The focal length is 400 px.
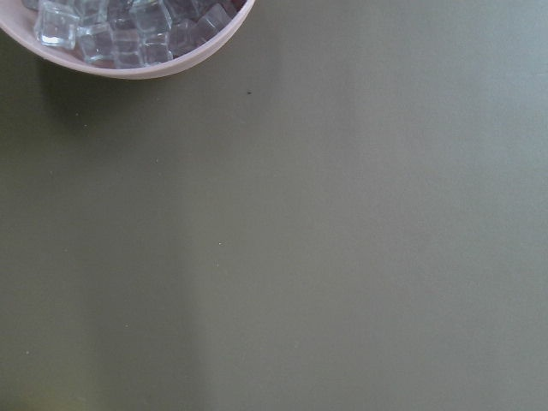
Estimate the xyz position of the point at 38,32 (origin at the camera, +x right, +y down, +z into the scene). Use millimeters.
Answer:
(-160, -116, 266)

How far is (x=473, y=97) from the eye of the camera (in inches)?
13.91

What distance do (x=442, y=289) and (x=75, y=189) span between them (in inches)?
13.18

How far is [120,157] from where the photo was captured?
34.0 cm

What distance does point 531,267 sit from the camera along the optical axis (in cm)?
36.2

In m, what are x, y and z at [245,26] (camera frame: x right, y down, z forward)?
(-0.026, -0.153, 0.341)

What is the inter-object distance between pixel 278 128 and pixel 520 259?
0.250 m

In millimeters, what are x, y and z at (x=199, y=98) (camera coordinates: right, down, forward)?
(-65, -91, 341)

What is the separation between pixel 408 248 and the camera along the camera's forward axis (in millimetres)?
355

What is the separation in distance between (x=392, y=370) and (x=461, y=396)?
0.071 meters

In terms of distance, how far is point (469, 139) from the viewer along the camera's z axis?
1.163 ft

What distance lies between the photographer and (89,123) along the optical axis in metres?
0.337

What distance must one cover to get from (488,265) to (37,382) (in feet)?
1.357

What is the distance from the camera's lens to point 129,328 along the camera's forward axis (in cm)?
34.6

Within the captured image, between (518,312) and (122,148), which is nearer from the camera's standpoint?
(122,148)

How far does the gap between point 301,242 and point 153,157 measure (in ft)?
0.487

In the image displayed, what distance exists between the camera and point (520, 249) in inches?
14.20

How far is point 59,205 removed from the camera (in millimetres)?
338

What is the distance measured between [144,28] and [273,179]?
0.153 metres
